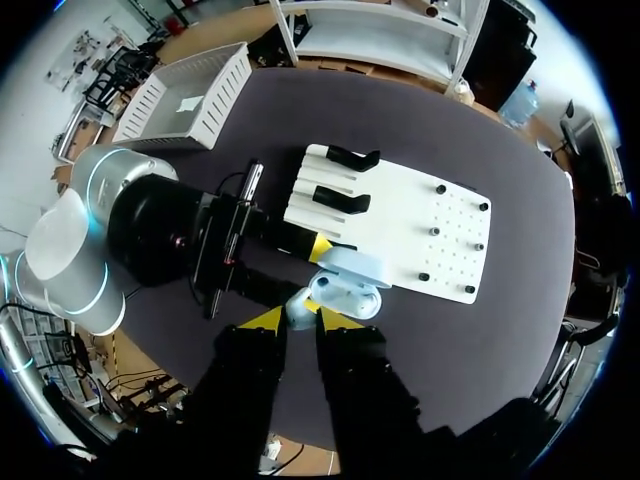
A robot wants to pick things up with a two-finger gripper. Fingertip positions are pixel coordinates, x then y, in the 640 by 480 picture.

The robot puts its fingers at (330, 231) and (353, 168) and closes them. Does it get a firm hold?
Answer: No

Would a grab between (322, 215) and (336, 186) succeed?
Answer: Yes

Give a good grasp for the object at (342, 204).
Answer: [[336, 219], [345, 188]]

